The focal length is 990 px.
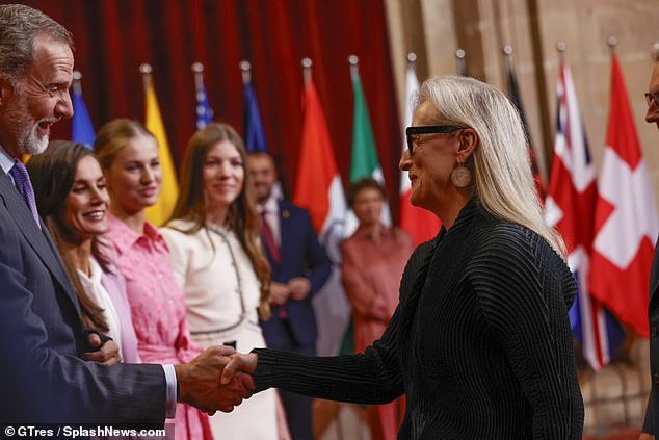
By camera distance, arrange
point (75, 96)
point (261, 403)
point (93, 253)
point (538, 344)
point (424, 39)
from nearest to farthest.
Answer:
point (538, 344) → point (93, 253) → point (261, 403) → point (75, 96) → point (424, 39)

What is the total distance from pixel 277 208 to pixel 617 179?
256 cm

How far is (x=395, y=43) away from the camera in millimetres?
8172

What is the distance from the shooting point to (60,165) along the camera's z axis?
382 centimetres

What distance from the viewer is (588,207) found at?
7309 mm

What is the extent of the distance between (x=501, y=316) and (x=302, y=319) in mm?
4198

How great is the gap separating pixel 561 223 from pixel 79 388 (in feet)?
17.1

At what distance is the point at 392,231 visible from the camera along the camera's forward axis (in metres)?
6.98

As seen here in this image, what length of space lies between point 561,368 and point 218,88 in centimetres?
566

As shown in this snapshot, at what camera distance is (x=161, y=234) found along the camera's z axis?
15.9ft

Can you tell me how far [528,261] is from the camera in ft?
7.86

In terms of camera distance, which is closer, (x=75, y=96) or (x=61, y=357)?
(x=61, y=357)

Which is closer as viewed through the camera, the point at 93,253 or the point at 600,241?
the point at 93,253

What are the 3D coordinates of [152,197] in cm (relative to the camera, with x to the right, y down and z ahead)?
(-82, -11, 456)

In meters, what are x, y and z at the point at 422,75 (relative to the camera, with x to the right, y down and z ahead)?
(0.77, -1.19, 8.12)

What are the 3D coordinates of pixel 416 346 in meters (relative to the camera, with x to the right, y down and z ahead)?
(0.22, 0.33, 2.54)

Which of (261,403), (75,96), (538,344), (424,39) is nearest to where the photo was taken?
(538,344)

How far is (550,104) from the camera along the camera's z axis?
7.54 metres

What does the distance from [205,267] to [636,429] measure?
395cm

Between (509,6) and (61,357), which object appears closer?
(61,357)

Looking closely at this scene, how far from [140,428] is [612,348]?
527 cm

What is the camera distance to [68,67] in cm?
288

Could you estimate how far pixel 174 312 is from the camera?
418cm
